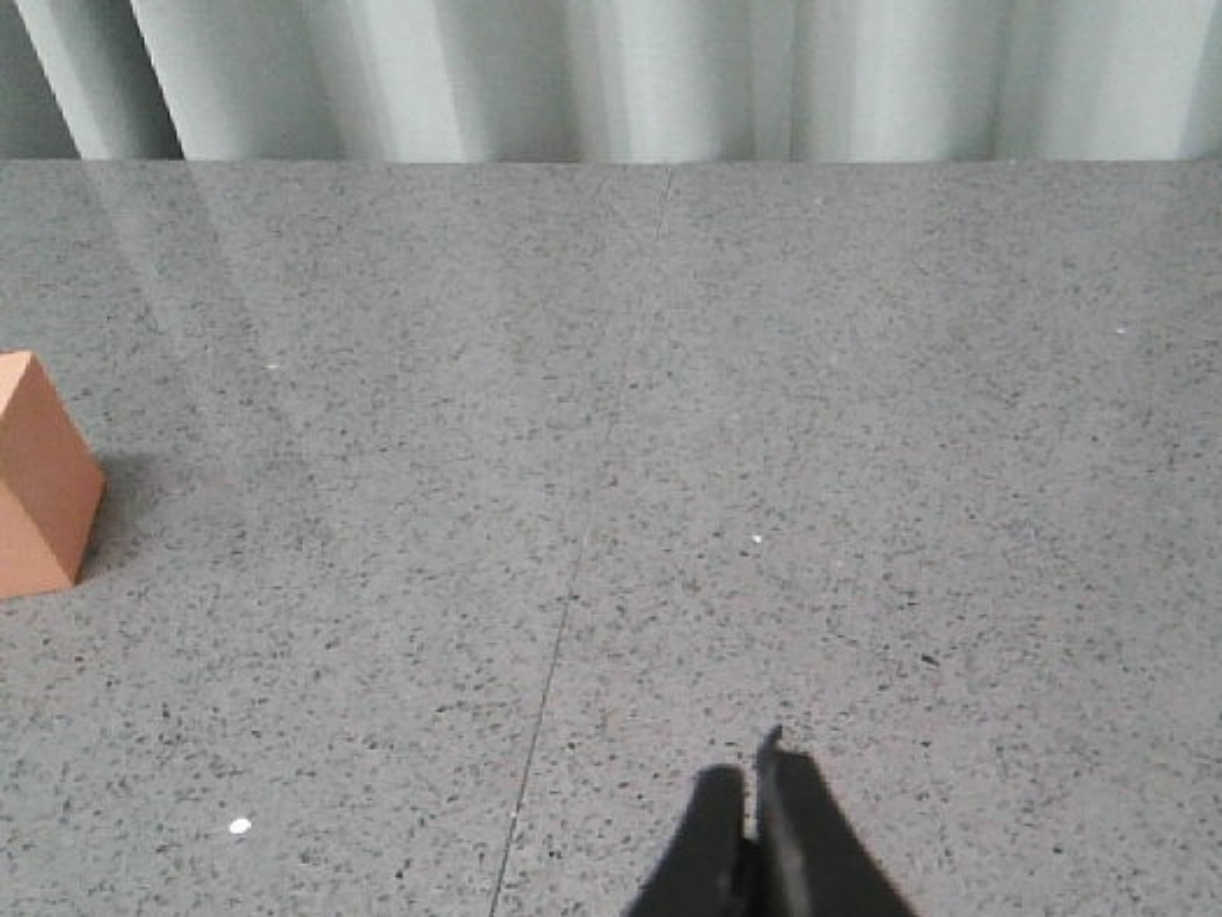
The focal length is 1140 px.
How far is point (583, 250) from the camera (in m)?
0.573
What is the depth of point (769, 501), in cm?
43.1
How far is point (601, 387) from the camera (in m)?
0.488
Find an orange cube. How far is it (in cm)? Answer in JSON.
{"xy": [50, 471], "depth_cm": 40.3}
